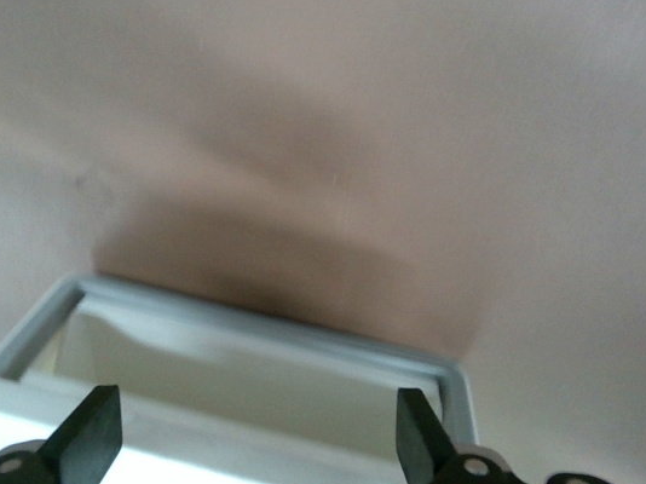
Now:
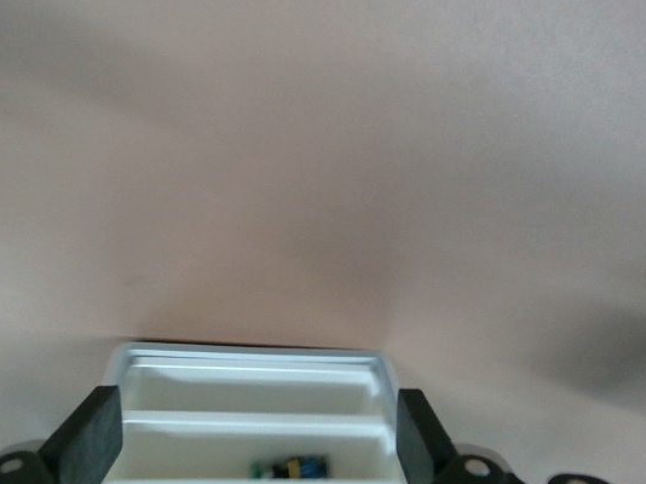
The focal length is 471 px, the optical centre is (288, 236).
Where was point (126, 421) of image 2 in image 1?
[17, 388]
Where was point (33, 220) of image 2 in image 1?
out of view
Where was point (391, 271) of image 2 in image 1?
[500, 229]
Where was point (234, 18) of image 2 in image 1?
out of view
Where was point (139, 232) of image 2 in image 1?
[79, 93]
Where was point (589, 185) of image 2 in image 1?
out of view
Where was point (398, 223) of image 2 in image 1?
[534, 132]
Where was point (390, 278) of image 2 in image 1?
[495, 243]
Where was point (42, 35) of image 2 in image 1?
out of view
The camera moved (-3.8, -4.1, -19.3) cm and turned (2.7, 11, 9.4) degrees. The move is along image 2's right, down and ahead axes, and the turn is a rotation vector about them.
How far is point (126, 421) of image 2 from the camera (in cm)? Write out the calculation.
In image 1: (17, 388)
Lens distortion: small
Corrected for the turn = (17, 388) rotated by (-2.7, -11, -9.4) degrees = (-90, 494)
Parallax in x = -90 - 126 = -216 px
Pixels from centre = -90 - 288 = -378 px
Depth = (focal length × move right - pixels from centre × move ahead) / parallax = (471 × (-3.8) - (-378) × (-19.3)) / (-216) = (-1789.8 - 7295.4) / (-216) = -9085.2 / (-216) = 42.1 cm
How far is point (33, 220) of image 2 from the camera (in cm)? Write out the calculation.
In image 1: out of view, so can't triangulate
Depth by eye ≈ 41.4 cm
